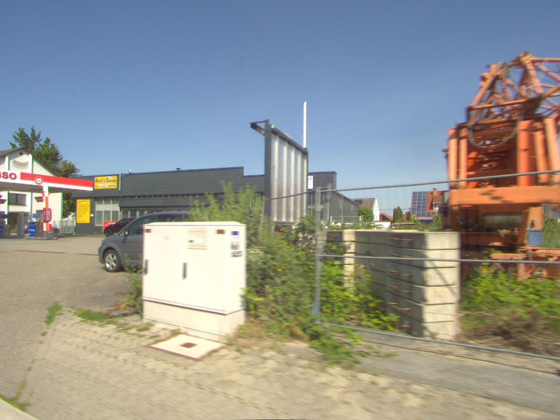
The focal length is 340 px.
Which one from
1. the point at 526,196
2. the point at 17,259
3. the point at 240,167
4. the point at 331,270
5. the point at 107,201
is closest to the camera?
the point at 526,196

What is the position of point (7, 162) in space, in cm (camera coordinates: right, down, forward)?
(-3265, -544, 4055)

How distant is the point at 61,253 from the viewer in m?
13.8

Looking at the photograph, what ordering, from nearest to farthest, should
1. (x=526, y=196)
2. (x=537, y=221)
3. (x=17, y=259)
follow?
(x=526, y=196), (x=537, y=221), (x=17, y=259)

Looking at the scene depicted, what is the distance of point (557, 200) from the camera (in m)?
4.23

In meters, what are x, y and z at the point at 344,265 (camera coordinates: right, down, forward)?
(1.38, 1.13, 7.32)

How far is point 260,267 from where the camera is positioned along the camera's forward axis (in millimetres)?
4814

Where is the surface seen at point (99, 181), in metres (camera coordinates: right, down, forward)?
(-19.16, -2.88, 36.03)

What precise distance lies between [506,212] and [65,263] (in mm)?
11856

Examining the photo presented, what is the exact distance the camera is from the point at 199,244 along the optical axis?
14.6 ft

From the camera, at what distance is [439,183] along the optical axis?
407cm

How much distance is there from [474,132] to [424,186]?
1.68 meters

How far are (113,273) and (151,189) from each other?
2608 cm

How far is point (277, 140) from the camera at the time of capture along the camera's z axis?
10.7 meters

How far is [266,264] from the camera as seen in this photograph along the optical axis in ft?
19.8

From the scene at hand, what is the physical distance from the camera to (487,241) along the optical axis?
9.12 metres

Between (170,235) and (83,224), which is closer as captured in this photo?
(170,235)

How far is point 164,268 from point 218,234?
1.10 meters

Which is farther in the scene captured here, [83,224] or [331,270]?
[83,224]

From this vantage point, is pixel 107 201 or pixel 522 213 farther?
pixel 107 201

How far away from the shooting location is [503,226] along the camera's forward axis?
15.2 feet

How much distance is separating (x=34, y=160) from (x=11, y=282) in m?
43.9

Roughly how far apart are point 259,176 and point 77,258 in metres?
19.2
